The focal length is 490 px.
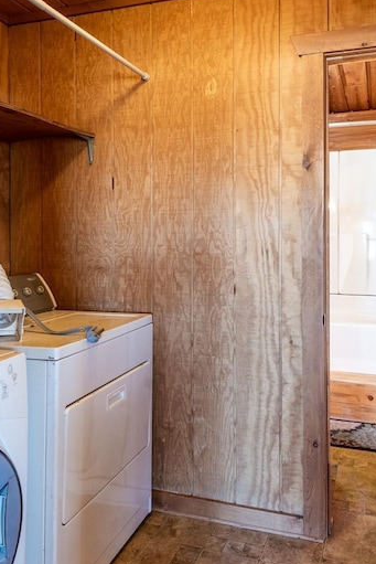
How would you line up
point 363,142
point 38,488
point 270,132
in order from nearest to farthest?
point 38,488
point 270,132
point 363,142

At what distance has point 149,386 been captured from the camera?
7.15 ft

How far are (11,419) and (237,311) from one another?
1055 mm

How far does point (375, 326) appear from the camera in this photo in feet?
12.0

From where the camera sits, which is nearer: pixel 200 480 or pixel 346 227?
pixel 200 480

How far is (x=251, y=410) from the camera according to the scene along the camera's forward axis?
2138 mm

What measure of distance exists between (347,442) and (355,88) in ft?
8.22

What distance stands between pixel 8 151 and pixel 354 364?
2775 millimetres

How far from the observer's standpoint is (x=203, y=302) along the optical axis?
85.4 inches

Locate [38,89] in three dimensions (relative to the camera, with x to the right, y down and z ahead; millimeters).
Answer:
(-749, -966, 2396)

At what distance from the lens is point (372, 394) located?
10.9ft

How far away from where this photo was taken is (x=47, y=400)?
153 cm

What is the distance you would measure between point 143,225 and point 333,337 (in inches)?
83.0

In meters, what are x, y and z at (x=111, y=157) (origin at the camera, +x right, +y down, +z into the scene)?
(-0.36, -0.59, 2.27)

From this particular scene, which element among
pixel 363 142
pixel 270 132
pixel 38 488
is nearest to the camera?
pixel 38 488

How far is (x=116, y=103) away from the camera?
2244mm

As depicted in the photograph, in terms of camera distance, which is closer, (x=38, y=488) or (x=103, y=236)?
(x=38, y=488)

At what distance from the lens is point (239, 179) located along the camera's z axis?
206cm

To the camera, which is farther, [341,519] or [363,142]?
[363,142]

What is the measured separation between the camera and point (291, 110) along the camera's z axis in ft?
6.44

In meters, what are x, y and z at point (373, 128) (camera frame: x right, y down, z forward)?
(1.66, -1.38, 4.23)

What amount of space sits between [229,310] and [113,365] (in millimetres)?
565

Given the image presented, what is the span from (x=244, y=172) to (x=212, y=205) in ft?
0.65
